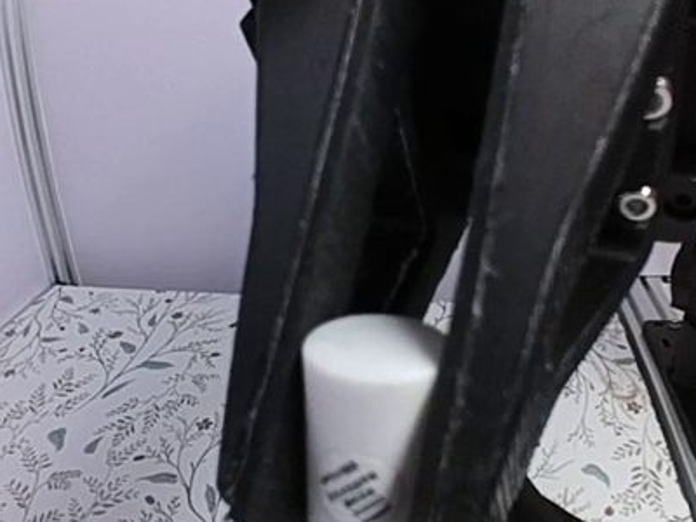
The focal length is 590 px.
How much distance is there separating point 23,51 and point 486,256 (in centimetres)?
79.5

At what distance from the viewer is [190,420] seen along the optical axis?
0.485 metres

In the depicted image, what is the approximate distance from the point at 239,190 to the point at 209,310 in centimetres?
14.9

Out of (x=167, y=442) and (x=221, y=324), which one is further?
(x=221, y=324)

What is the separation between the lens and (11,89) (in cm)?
67.1

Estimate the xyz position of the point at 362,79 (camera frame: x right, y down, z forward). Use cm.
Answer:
(0.2, -2.2, 6.8)

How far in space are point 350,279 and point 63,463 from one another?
46.2 cm

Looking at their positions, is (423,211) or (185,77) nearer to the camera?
(423,211)

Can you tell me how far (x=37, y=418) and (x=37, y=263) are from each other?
0.335 m

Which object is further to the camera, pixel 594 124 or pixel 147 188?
pixel 147 188

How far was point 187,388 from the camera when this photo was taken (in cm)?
52.4

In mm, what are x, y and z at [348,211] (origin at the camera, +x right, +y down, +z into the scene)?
(0, -5, 66)

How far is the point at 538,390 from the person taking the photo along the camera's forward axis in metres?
0.057

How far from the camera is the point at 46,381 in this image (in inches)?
21.13

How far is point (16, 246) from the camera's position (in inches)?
27.75

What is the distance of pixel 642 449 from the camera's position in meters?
0.406

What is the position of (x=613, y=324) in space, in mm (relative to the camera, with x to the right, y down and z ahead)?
(275, 67, 573)

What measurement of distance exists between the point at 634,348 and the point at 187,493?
0.427 m

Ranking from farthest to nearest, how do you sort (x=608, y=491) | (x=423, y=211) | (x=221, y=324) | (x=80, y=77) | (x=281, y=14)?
(x=80, y=77) > (x=221, y=324) > (x=608, y=491) > (x=423, y=211) > (x=281, y=14)

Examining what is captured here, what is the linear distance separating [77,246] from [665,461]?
0.758 m

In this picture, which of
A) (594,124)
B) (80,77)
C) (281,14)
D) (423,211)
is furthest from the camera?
(80,77)

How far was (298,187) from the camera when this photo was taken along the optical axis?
0.067 m

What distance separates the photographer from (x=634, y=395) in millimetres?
467
